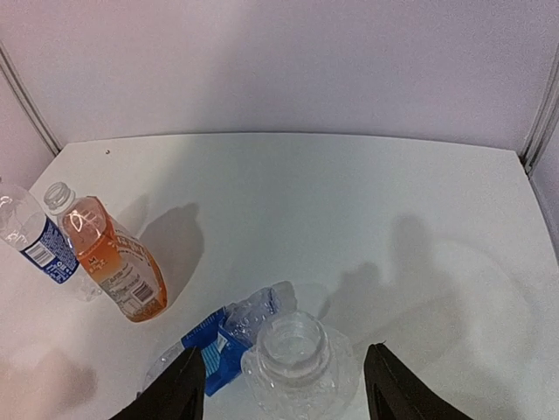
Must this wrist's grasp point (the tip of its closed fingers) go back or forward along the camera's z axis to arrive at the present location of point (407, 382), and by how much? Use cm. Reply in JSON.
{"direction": "back", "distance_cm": 2.8}

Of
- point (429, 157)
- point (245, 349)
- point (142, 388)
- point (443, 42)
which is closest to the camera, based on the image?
point (245, 349)

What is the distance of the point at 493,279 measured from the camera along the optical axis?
0.298m

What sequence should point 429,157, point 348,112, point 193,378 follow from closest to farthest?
point 193,378, point 429,157, point 348,112

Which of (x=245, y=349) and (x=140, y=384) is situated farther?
(x=140, y=384)

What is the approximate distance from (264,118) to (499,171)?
16.89 inches

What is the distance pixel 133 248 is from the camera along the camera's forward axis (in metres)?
0.291

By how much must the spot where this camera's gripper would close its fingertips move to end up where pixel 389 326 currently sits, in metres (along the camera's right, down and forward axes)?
(0.116, 0.074, 0.198)

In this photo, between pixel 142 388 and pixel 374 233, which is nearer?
pixel 142 388

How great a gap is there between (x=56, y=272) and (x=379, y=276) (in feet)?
1.309

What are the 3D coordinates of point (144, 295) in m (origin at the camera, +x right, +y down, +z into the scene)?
(-0.148, 0.094, 0.292)

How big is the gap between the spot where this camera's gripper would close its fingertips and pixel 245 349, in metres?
0.182

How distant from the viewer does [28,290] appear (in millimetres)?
384

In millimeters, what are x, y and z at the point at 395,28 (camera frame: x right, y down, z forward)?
(163, -257, 351)

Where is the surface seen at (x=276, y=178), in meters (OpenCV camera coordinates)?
(-0.007, -0.047, 0.463)

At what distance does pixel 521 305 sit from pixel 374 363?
326 mm

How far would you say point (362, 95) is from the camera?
0.454 metres

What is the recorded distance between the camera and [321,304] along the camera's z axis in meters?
0.322

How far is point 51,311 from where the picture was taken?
35.4 cm

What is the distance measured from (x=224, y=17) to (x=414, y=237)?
42.0cm

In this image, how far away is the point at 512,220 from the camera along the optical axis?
34.4cm

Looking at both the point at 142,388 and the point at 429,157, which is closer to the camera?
the point at 142,388

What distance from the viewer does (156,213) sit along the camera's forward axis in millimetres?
453

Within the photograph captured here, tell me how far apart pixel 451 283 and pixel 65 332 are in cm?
52.2

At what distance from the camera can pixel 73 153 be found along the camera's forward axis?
649 mm

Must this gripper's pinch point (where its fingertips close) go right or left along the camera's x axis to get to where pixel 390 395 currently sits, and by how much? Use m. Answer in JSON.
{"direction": "right", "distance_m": 0.030}

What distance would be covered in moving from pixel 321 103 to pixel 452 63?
0.230 m
